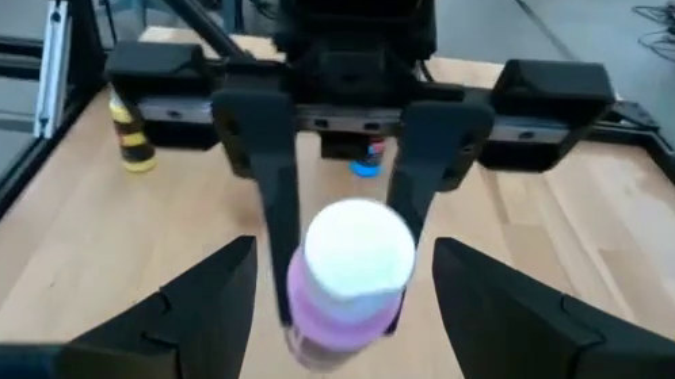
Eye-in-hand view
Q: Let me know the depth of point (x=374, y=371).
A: Around 32.8 cm.
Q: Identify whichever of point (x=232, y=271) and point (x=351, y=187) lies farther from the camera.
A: Point (x=351, y=187) is more distant.
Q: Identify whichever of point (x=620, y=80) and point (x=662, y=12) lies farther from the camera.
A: Point (x=662, y=12) is further.
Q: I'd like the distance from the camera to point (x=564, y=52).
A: Somewhere near 290.8 cm.
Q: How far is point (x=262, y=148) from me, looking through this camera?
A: It's roughly 15.4 cm from the lens.
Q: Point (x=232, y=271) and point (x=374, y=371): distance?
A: 27.7 cm
